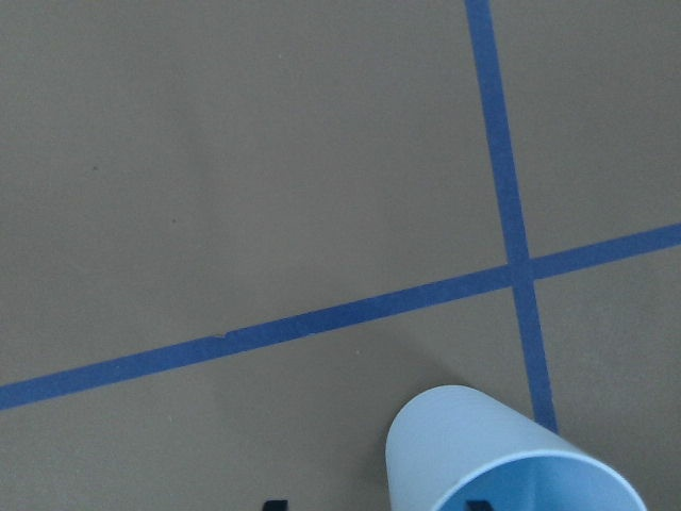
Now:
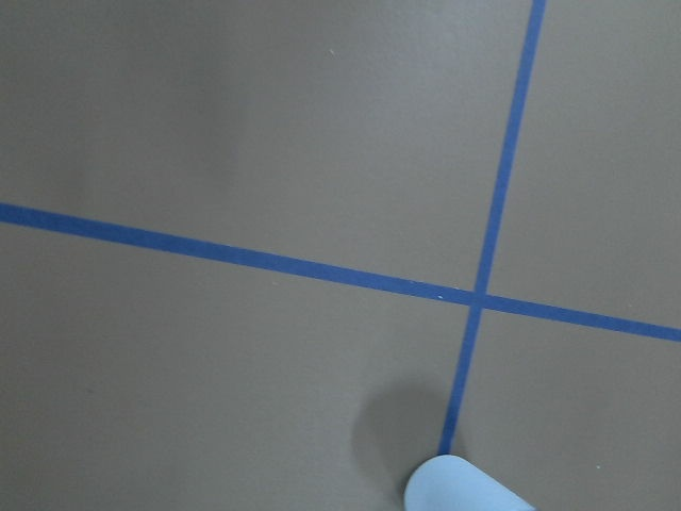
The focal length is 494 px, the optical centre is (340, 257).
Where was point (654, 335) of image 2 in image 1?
out of view
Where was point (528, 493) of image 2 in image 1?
out of view
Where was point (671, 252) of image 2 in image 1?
out of view
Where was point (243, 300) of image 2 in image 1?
out of view
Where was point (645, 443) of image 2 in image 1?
out of view
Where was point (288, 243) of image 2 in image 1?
out of view
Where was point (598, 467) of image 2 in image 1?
out of view
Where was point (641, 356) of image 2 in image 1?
out of view
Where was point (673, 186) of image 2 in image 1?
out of view
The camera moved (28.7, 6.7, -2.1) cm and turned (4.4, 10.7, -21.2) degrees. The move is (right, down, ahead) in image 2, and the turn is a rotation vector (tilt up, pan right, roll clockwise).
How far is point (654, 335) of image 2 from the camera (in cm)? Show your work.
In image 1: out of view, so can't triangulate
Depth by eye ≈ 39.2 cm
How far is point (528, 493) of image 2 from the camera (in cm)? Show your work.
In image 1: out of view, so can't triangulate
Depth by eye ≈ 38.0 cm
